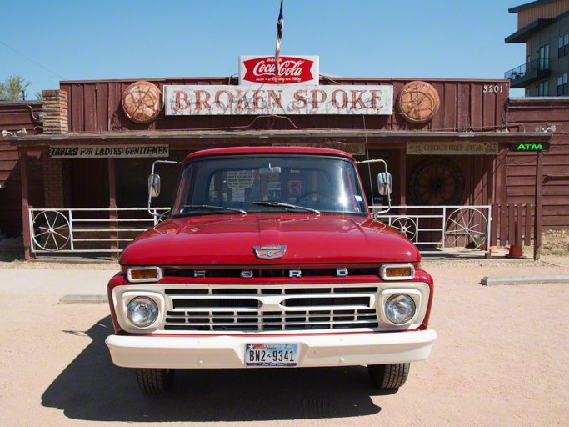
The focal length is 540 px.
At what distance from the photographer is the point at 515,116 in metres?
13.9

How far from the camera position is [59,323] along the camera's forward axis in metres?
6.42

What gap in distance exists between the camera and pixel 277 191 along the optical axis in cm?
461

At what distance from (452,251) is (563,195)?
458cm

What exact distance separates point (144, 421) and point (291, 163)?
2.37 meters

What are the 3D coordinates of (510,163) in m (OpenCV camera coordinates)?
(5.81, -1.27, 14.09)

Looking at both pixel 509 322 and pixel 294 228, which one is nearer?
pixel 294 228

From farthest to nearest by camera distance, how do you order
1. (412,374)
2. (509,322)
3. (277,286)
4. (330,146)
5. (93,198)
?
(93,198) > (330,146) > (509,322) > (412,374) > (277,286)

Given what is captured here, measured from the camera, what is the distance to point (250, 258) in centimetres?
332

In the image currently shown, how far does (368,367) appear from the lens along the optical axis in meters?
4.32

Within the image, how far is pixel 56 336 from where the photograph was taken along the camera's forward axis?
5.82m

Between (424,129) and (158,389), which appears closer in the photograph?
(158,389)

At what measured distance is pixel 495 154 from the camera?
485 inches

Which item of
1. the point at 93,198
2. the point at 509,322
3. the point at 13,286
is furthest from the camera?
the point at 93,198

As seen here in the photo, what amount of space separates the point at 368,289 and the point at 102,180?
12.1 meters

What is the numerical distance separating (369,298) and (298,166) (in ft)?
5.44

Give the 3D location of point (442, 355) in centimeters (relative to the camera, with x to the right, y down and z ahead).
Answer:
(148, 133, 507)

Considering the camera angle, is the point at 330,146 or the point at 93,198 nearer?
the point at 330,146

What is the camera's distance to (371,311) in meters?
3.46

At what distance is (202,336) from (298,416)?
922mm

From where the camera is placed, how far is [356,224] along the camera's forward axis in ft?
13.3

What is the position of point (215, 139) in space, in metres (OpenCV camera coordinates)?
(-1.40, -1.49, 11.08)

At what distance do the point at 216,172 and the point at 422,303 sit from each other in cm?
217
